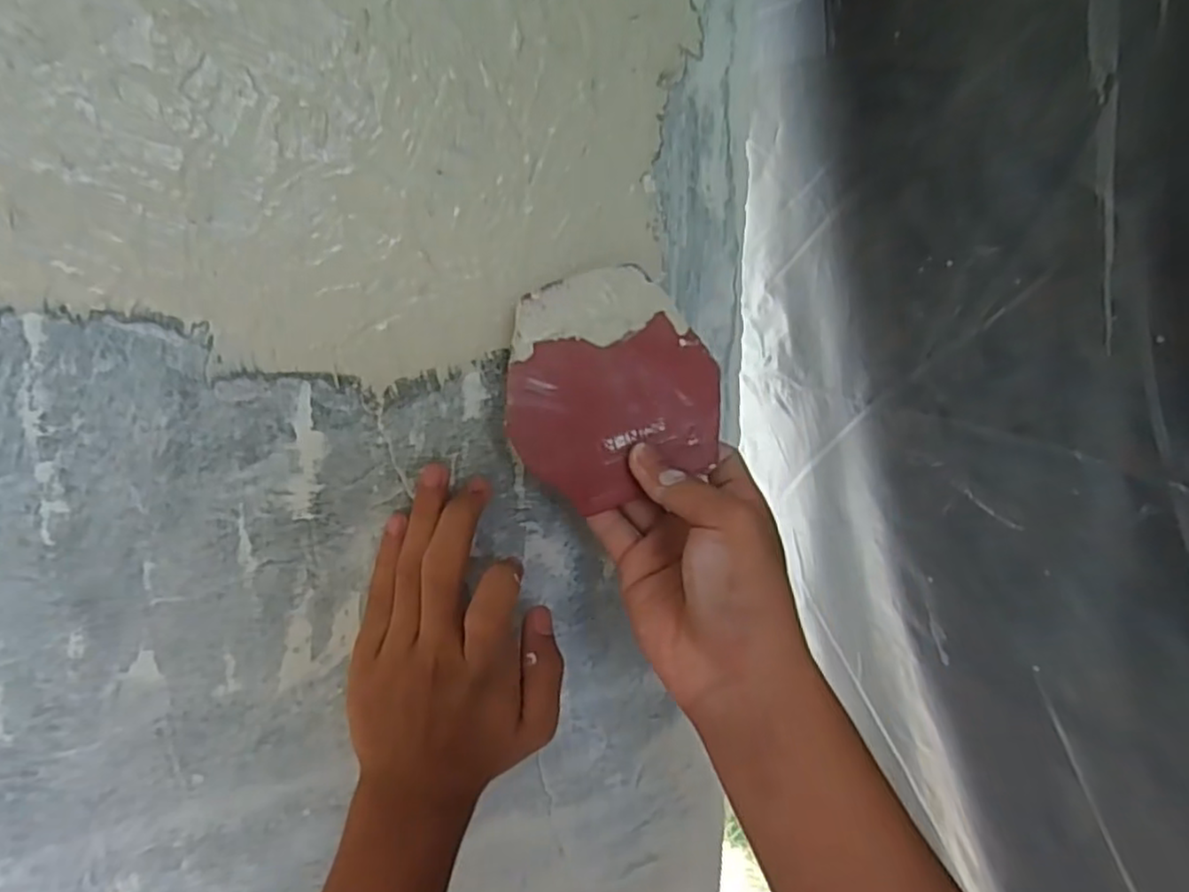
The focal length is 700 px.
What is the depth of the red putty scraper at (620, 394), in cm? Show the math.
Edge pixels: (612, 267), (612, 509)
Real size ≈ 10.9 cm
Size in pixels = 509 - 267 = 242 px
Depth = focal length · real size / size in pixels = 700 · 10.9 / 242 = 31.5 cm
